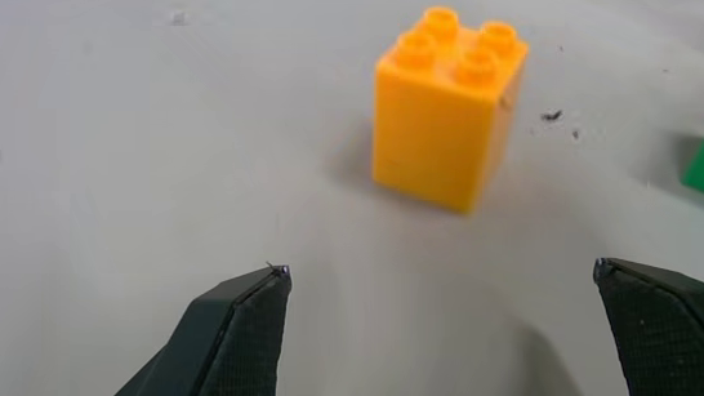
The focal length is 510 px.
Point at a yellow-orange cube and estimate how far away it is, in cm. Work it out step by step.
Pixel: (449, 78)
Opposite edges: (418, 196), (460, 27)
Apparent span = sqrt((460 - 418)**2 + (196 - 27)**2) = 174 px
Real span ~ 4.5 cm
Depth = focal length * real span / apparent span = 510 * 4.5 / 174 = 13.2 cm
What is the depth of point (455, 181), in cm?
13.4
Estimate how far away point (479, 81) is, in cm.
11.9
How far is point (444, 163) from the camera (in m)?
0.132
